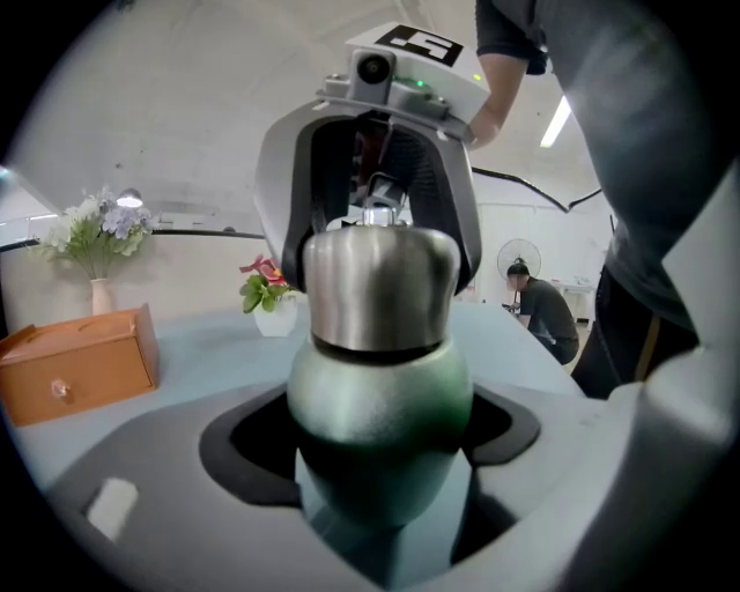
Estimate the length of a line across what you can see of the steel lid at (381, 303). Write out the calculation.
Physical size ≈ 4.6 cm
Endpoints: (381, 226), (381, 352)
Apparent size = 352 − 226 = 126 px
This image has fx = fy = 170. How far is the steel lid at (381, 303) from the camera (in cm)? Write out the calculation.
Depth = focal length × physical size / apparent size = 170 × 4.6 / 126 = 6.2 cm
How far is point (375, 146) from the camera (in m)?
0.10
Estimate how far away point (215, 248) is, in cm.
44.1
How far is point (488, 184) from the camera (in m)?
2.76
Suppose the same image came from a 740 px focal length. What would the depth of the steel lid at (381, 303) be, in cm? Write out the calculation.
Depth = focal length × physical size / apparent size = 740 × 4.6 / 126 = 27.0 cm
